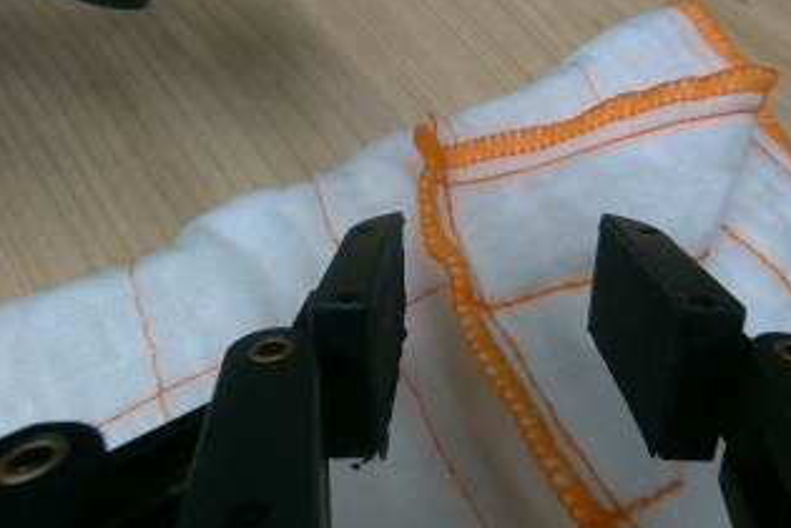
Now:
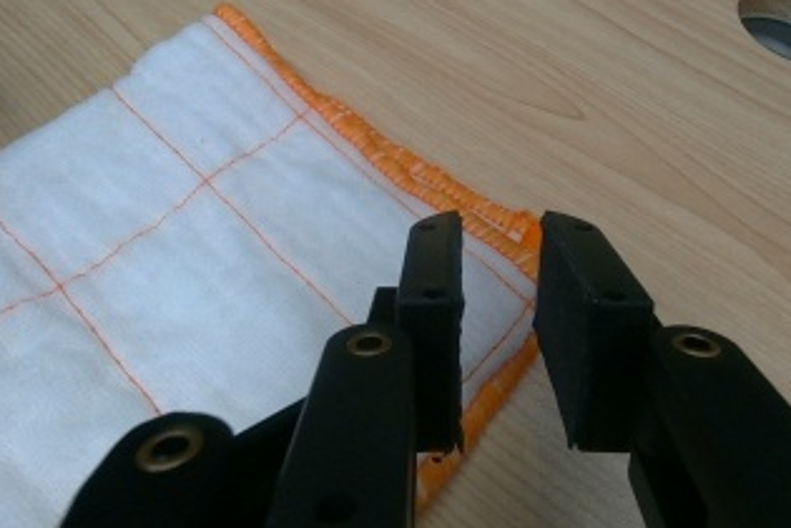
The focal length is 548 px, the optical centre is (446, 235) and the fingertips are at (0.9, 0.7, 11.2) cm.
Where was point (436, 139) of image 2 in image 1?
out of view
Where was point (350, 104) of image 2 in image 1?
[771, 111]
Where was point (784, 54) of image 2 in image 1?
out of view
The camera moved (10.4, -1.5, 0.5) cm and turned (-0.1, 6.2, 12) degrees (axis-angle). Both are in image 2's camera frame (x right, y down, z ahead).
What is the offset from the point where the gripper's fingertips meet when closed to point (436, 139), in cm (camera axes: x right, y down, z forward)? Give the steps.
In image 1: out of view, so can't triangulate
Estimated depth ≈ 17.7 cm
Right of the camera = (x − centre x) × depth ÷ focal length = (436 − 446) × 17.7 ÷ 548 = -0.3 cm
Down from the camera = (y − centre y) × depth ÷ focal length = (139 − 235) × 17.7 ÷ 548 = -3.1 cm
From the fingertips = (right, down, depth) − fingertips = (-0.3, -3.1, 17.7) − (0.9, 0.7, 11.2) = (-1.2, -3.8, 6.5) cm
Between the fingers? no
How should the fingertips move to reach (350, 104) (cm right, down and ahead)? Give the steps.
In image 1: (771, 111)
Lens distortion: small
Corrected for the turn = (771, 111) rotated by (0.1, -6.2, -12) degrees = (665, 61)
Parallax in x = 665 − 350 = 315 px
Pixels from centre = 665 − 446 = 219 px
Depth = (focal length × move right − pixels from centre × move ahead) ÷ parallax = (548 × 10.4 − 219 × 0.5) ÷ 315 = (5699.2 − 109.5) ÷ 315 = 5589.7 ÷ 315 = 17.7 cm
Right of the camera = (x − centre x) × depth ÷ focal length = (350 − 446) × 17.7 ÷ 548 = -3.1 cm
Down from the camera = (y − centre y) × depth ÷ focal length = (104 − 235) × 17.7 ÷ 548 = -4.2 cm
From the fingertips = (right, down, depth) − fingertips = (-3.1, -4.2, 17.7) − (0.9, 0.7, 11.2) = (-4.0, -4.9, 6.5) cm
Between the fingers? no
